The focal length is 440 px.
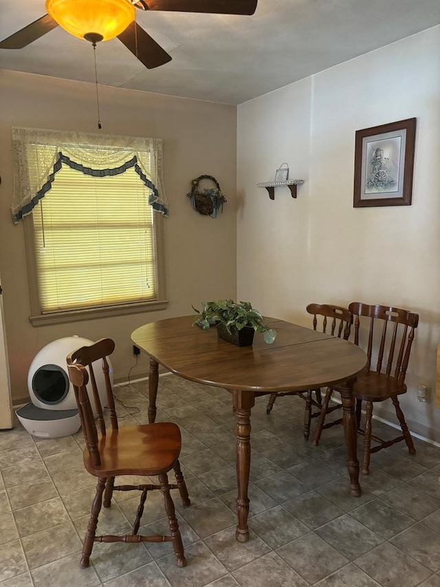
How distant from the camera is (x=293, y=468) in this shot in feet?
8.48

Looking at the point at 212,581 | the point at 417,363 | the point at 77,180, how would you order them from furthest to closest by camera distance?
the point at 77,180
the point at 417,363
the point at 212,581

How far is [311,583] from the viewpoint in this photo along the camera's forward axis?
1.76 m

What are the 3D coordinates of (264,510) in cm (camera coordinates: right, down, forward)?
(22, 110, 220)

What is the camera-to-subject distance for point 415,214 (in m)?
2.80

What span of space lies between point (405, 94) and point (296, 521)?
2.60 m

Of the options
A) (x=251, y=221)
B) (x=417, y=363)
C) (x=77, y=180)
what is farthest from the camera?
(x=251, y=221)

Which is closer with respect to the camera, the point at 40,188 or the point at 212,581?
the point at 212,581

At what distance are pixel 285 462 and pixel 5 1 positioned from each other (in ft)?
9.56

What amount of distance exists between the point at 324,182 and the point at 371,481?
218cm

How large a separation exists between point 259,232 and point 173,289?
99 centimetres

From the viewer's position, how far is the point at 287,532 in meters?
2.05

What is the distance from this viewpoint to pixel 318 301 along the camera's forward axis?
363 centimetres

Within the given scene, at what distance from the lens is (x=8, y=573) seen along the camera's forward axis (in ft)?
6.01

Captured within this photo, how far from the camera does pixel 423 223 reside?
2.77 meters

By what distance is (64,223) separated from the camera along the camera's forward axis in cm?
354

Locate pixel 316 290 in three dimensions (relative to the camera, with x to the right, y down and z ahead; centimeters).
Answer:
(80, -2, 363)

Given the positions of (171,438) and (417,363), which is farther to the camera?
(417,363)

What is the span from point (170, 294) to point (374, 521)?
2.63 meters

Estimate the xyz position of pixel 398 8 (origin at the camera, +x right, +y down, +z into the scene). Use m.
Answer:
(0.96, -1.53, 2.34)

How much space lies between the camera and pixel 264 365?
2.08 meters

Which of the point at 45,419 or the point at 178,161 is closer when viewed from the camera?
the point at 45,419

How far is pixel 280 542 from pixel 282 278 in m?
2.39
